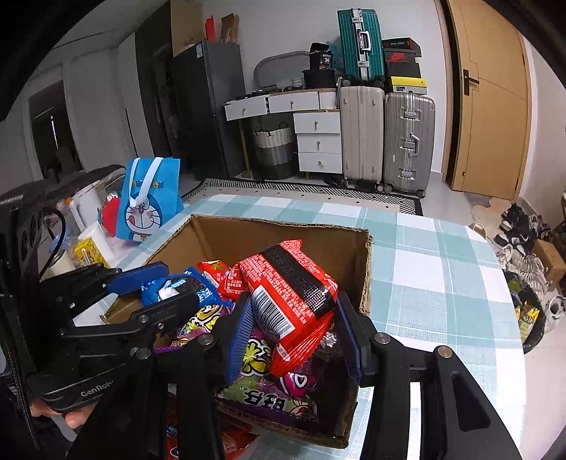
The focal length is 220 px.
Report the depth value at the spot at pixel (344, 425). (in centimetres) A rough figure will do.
7 cm
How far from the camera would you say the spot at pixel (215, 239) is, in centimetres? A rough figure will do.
27 cm
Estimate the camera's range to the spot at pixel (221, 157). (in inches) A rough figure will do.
81 in
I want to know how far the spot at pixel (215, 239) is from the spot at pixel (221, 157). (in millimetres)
2096 mm
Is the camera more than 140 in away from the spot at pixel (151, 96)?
no
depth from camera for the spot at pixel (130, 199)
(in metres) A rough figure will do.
0.51 m
